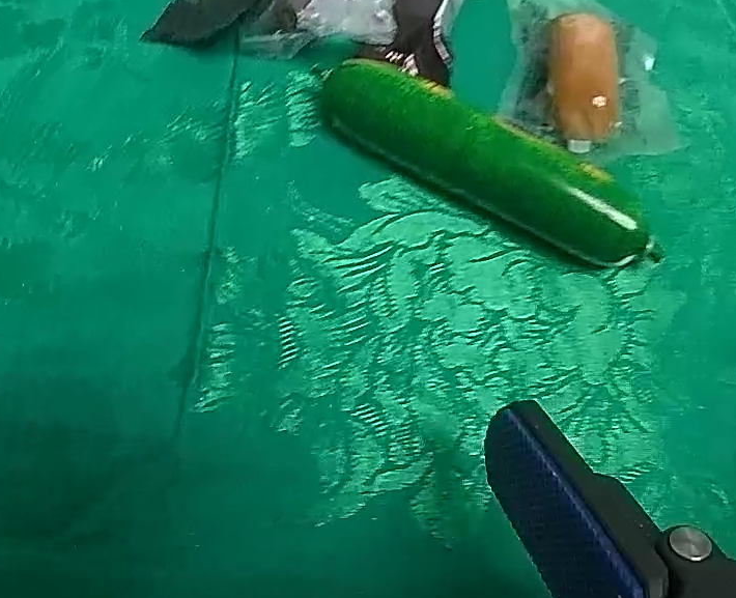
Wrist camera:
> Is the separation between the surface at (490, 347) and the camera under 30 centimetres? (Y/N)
Y.
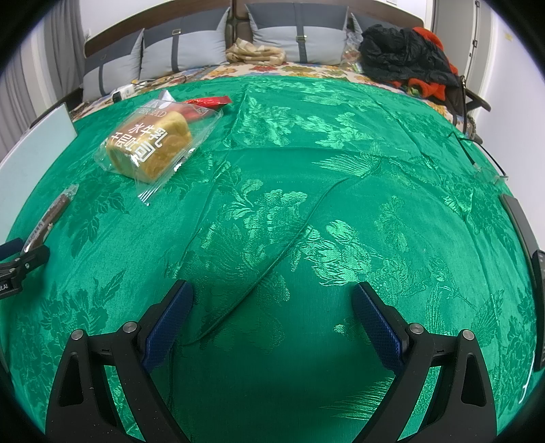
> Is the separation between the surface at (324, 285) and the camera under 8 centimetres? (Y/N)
N.
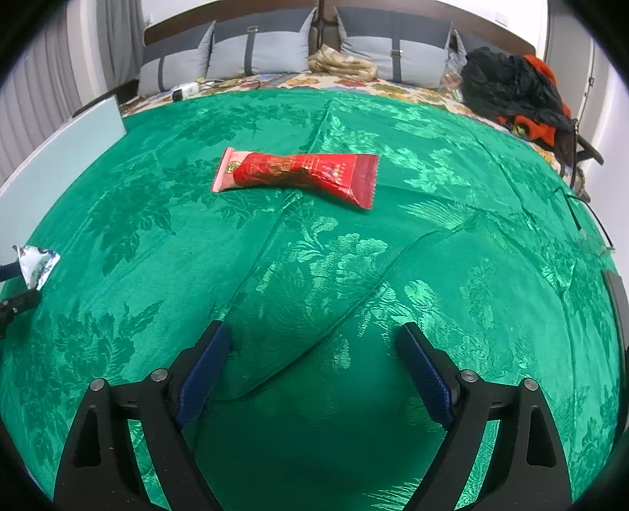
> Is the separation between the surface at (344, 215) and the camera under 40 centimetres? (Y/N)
Y.
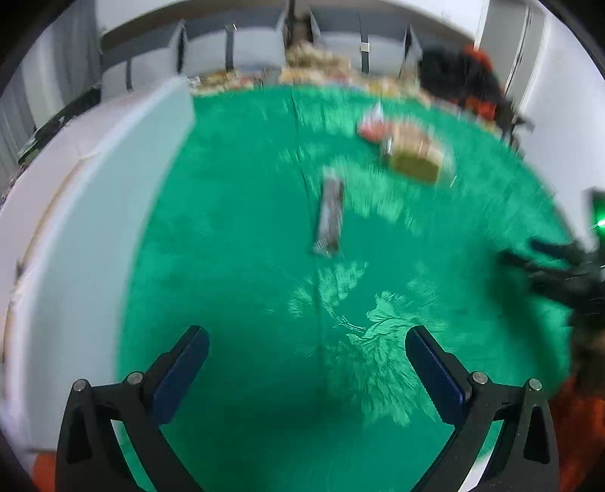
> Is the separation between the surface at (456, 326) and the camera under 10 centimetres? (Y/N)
N.
